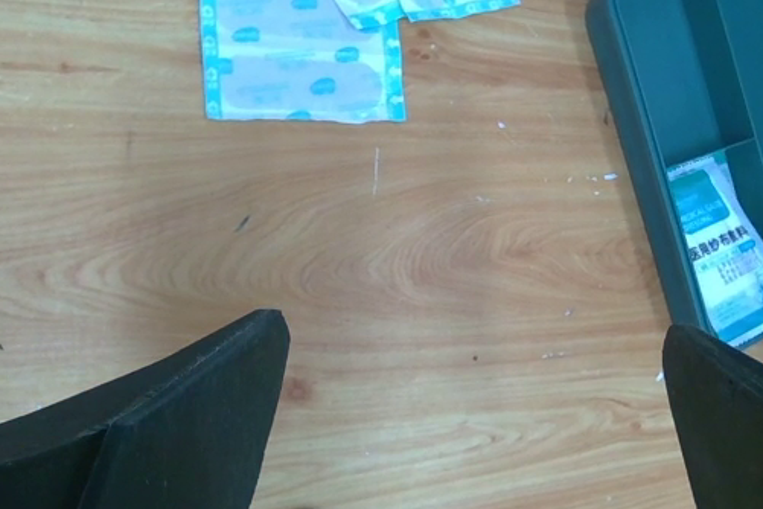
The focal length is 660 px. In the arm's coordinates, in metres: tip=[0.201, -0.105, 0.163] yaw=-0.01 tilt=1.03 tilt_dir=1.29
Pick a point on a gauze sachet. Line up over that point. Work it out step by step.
Gauze sachet: at (734, 262)
Where the gripper would land: (328, 319)
Gap right in the image ≈ 0.221 m
Gap up in the image ≈ 0.035 m
Image right, in the arm's axes = (cos(yaw), sin(yaw)) = (cos(-0.01), sin(-0.01)) = (1.000, -0.010)
Image up, in the arm's axes = (-sin(yaw), cos(yaw)) = (0.010, 1.000)
Move = gap right × image right + gap up × image up = 0.221 × (1.000, -0.010) + 0.035 × (0.010, 1.000) = (0.221, 0.033) m
Target = tip + move = (0.201, -0.105) + (0.221, 0.033) = (0.422, -0.072) m
Length of the move = √(0.221² + 0.033²) = 0.223 m
Lined up before moving (within 0.02 m)? 0.223 ≥ 0.02, so no
